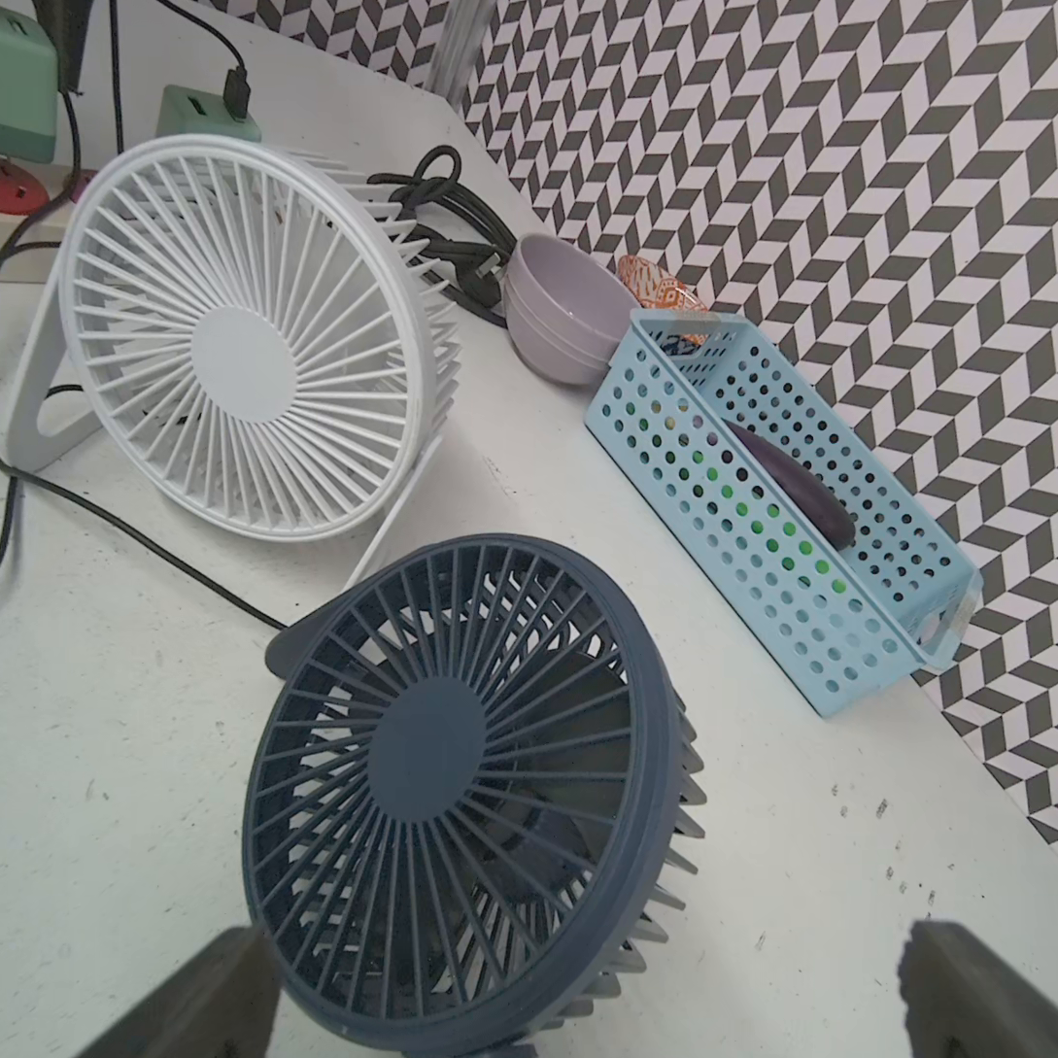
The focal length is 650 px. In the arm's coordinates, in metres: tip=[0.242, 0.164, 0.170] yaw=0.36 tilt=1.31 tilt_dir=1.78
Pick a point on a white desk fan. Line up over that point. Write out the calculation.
White desk fan: at (242, 313)
Spot straight below the gripper: (393, 1050)
Error right in the image ≈ -0.097 m
Error up in the image ≈ 0.183 m
Image right, in the arm's axes = (cos(yaw), sin(yaw)) = (cos(0.36), sin(0.36)) = (0.936, 0.352)
Image up, in the arm's axes = (-sin(yaw), cos(yaw)) = (-0.352, 0.936)
Move = error right * image right + error up * image up = -0.097 * (0.936, 0.352) + 0.183 * (-0.352, 0.936) = (-0.155, 0.137) m
Goal = tip + move = (0.242, 0.164) + (-0.155, 0.137) = (0.087, 0.301) m
Distance to move = sqrt((-0.155)^2 + 0.137^2) = 0.207 m
Lined up before the move (within 0.02 m)? 0.207 >= 0.02, so no
